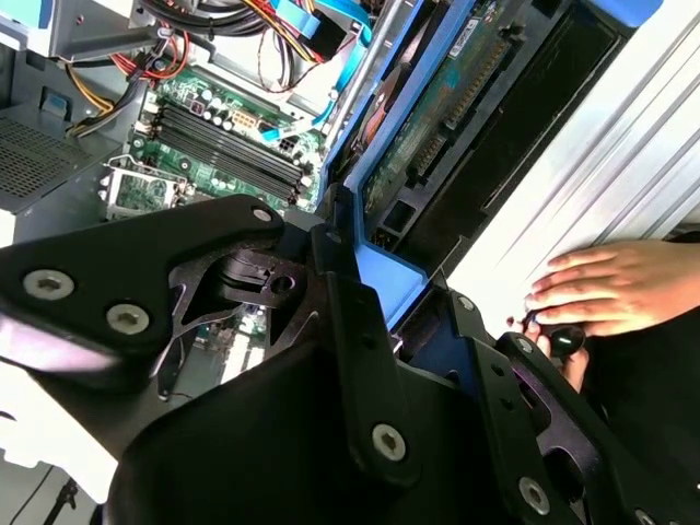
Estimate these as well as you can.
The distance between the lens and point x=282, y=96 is 0.363m.
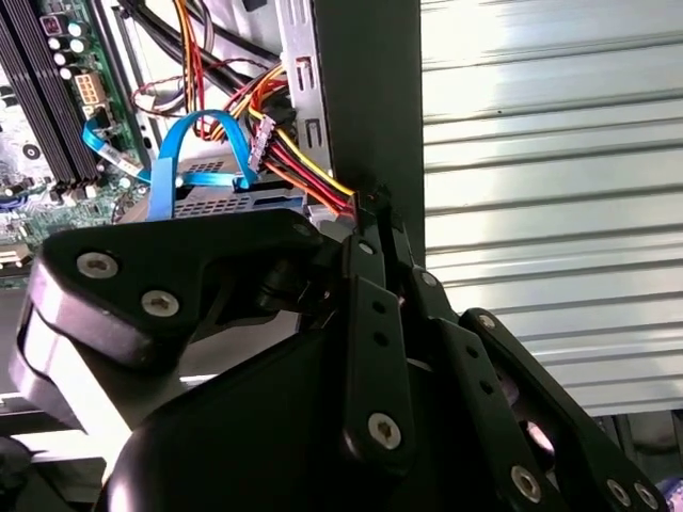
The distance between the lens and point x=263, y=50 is 0.294m.
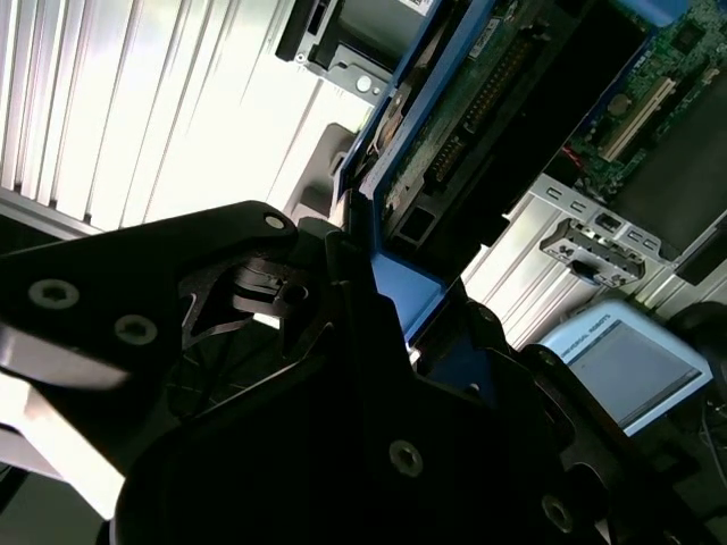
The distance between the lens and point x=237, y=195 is 0.507m.
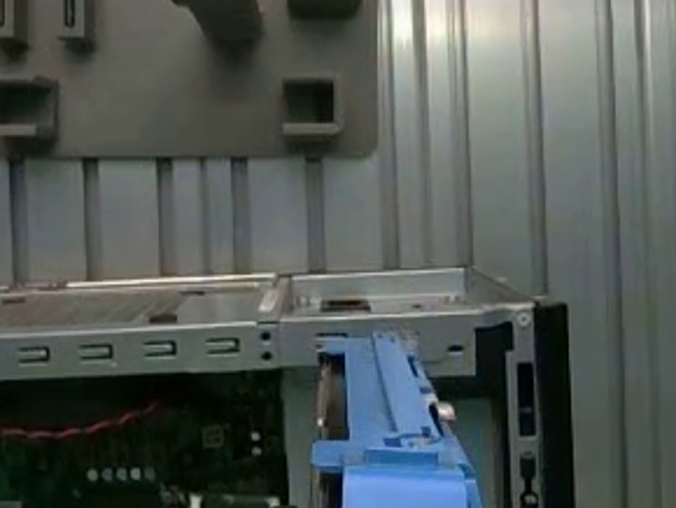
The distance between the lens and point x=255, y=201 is 0.491m.
